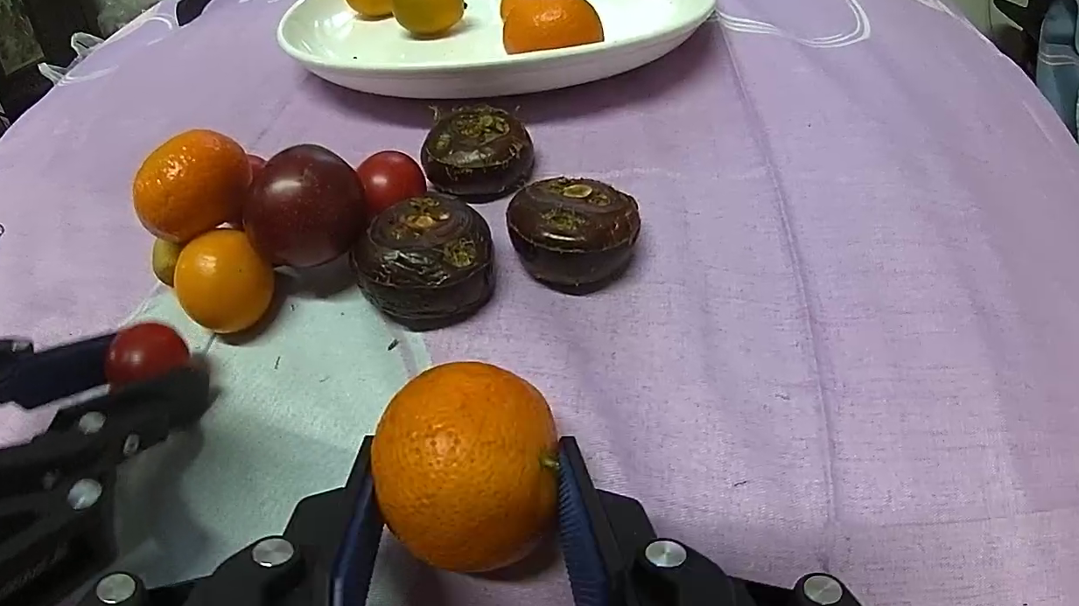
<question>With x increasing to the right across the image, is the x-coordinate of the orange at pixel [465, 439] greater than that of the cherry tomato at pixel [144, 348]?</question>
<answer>yes</answer>
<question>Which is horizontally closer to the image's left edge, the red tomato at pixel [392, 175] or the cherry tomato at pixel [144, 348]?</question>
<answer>the cherry tomato</answer>
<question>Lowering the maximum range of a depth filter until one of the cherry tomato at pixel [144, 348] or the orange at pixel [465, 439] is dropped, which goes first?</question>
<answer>the cherry tomato</answer>
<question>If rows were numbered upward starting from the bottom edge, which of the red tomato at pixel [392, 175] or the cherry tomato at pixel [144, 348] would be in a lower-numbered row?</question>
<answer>the cherry tomato</answer>
